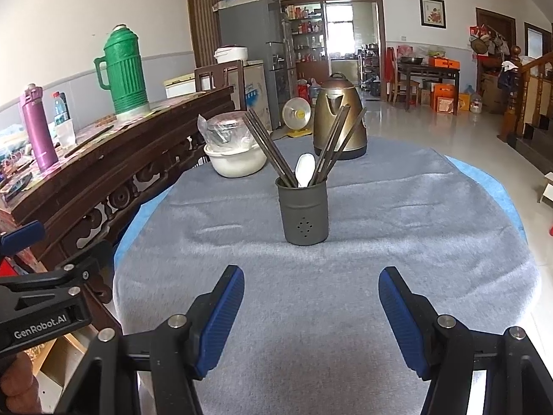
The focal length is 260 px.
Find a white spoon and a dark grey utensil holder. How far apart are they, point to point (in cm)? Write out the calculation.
White spoon: at (305, 164), depth: about 41.8 cm
Dark grey utensil holder: at (303, 206), depth: about 38.3 cm
Difference in the image plane: about 6.7 cm
Depth difference = 41.8 - 38.3 = 3.5 cm
Total distance = sqrt(difference in the image plane^2 + depth difference^2) = sqrt(6.7^2 + 3.5^2) = 7.6 cm
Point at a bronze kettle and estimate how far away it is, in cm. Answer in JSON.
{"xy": [336, 92], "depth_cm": 63.3}
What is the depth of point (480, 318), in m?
0.26
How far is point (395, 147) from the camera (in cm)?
76.1
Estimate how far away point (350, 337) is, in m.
0.28
